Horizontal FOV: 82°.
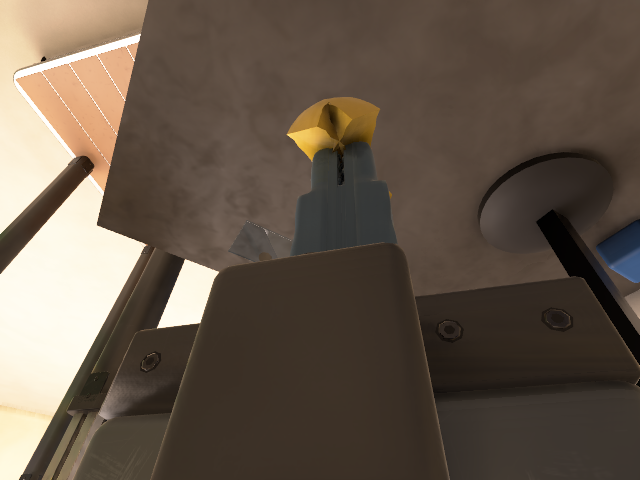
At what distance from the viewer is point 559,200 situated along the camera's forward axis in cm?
37.1

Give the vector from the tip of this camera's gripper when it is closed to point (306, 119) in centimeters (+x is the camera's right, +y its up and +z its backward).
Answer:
(-1.7, 1.8, 1.6)

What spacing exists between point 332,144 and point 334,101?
16 mm

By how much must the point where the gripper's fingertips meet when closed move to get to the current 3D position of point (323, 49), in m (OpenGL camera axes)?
(-0.009, 0.128, -0.147)

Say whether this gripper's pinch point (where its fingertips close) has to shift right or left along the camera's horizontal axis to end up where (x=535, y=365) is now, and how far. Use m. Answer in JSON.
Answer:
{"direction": "right", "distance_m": 0.023}

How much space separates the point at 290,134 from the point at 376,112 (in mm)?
34

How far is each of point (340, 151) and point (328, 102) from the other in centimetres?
1.9

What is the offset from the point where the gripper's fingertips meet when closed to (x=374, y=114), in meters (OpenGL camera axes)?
(0.009, 0.020, 0.014)

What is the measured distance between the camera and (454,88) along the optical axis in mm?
320

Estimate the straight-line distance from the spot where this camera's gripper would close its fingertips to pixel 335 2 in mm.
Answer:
196

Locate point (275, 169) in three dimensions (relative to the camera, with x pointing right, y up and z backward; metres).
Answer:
(-0.046, 0.073, -0.382)

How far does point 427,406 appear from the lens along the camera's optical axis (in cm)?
3.8

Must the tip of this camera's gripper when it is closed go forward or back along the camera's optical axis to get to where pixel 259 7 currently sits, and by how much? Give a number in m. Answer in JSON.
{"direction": "forward", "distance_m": 0.128}

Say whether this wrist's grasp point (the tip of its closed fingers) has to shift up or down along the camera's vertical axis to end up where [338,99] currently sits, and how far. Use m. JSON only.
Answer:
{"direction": "up", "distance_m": 0.026}

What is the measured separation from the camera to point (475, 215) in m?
0.415

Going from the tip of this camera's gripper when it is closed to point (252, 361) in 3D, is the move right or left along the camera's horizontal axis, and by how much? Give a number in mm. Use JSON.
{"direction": "left", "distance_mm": 20}

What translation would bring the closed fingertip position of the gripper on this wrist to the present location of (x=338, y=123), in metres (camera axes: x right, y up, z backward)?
(-0.005, 0.016, 0.018)

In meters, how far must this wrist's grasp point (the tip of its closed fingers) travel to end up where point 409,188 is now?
0.253

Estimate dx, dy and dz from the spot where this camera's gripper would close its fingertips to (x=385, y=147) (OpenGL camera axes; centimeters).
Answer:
(5.2, 6.3, -20.5)

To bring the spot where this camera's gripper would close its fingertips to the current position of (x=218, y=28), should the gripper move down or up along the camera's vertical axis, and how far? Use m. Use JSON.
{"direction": "up", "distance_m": 0.140}
